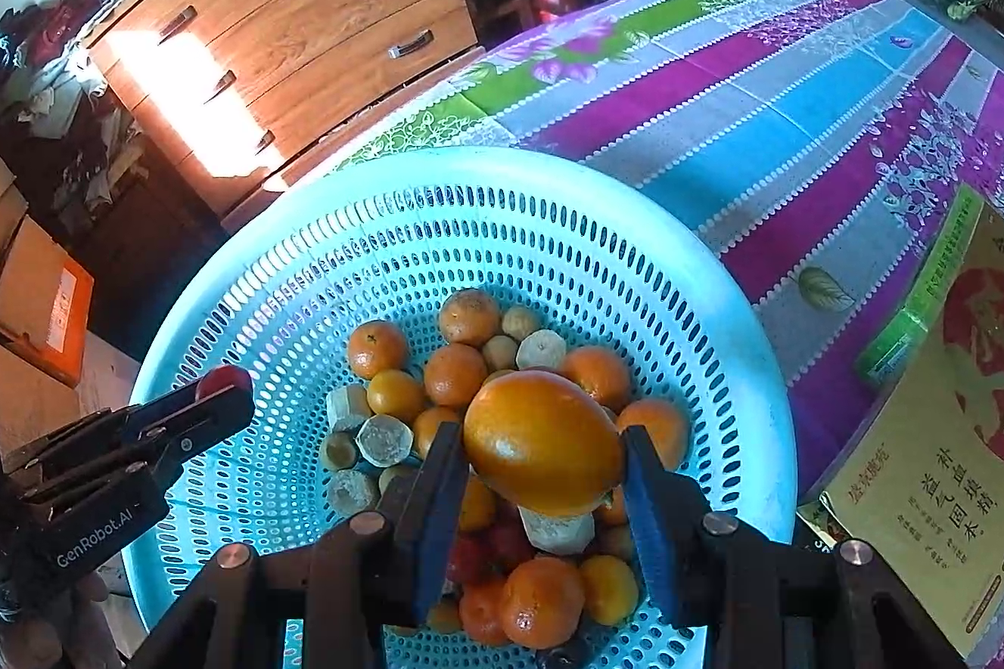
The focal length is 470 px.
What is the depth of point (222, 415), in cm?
14.8
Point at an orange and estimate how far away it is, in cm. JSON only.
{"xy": [542, 444], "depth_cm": 10.0}
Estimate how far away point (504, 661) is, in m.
0.208
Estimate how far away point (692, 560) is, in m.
0.070
